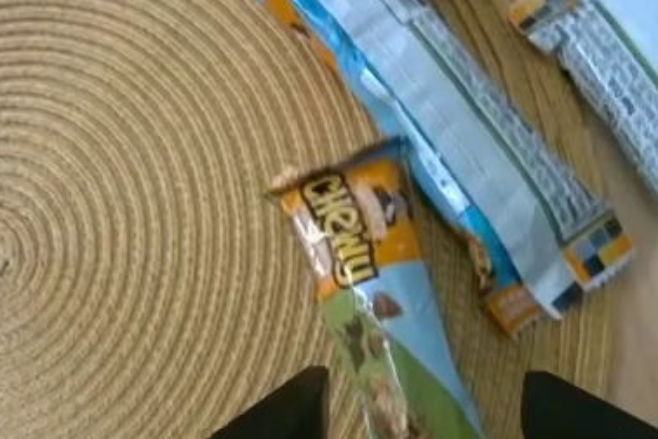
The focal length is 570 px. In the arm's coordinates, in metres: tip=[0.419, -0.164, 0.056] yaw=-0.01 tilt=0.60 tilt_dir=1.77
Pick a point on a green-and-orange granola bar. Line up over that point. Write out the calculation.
Green-and-orange granola bar: pixel (408, 387)
Where the gripper would land: (444, 408)
Error right in the picture ≈ -0.009 m
Error up in the picture ≈ 0.005 m
Picture right, in the arm's axes = (cos(yaw), sin(yaw)) = (cos(-0.01), sin(-0.01)) = (1.000, -0.010)
Picture up, in the arm's axes = (-sin(yaw), cos(yaw)) = (0.010, 1.000)
Move = error right × picture right + error up × picture up = -0.009 × (1.000, -0.010) + 0.005 × (0.010, 1.000) = (-0.009, 0.005) m
Goal = tip + move = (0.419, -0.164) + (-0.009, 0.005) = (0.410, -0.159) m
Distance to move = √((-0.009)² + 0.005²) = 0.010 m
Lined up before the move (within 0.02 m)? 0.010 < 0.02, so yes
